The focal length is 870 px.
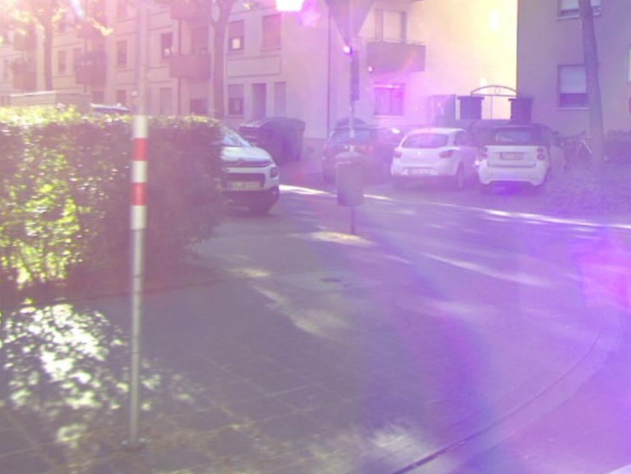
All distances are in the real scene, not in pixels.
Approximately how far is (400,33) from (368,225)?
23.5 m

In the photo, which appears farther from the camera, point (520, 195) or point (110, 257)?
point (520, 195)

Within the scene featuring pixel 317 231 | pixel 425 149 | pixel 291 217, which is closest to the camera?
pixel 317 231

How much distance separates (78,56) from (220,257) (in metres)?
47.0

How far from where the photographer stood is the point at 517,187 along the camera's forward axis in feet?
66.0

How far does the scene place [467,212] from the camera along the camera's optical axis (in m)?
14.8

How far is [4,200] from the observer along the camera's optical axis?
6776 mm

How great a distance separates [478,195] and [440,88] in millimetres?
17898

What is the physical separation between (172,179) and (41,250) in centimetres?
119

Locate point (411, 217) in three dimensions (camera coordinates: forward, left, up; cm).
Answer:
(1365, -154, 28)

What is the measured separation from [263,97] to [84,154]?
3190cm

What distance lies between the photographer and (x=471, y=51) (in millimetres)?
36170

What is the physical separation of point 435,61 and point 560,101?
29.1ft

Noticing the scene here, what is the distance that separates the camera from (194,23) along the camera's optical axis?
42884 millimetres

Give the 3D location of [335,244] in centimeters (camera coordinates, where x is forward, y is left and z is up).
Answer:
(1001, -26, -8)

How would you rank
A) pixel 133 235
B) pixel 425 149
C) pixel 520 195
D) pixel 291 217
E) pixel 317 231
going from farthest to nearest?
pixel 425 149 → pixel 520 195 → pixel 291 217 → pixel 317 231 → pixel 133 235

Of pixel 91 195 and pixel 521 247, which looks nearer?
pixel 91 195

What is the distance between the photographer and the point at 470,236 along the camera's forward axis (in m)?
11.0

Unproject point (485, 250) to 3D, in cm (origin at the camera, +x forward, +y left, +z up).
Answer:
(957, -190, -15)

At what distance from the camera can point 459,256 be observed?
915cm

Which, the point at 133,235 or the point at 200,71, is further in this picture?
the point at 200,71

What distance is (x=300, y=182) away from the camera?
2256cm

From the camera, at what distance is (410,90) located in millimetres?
34596
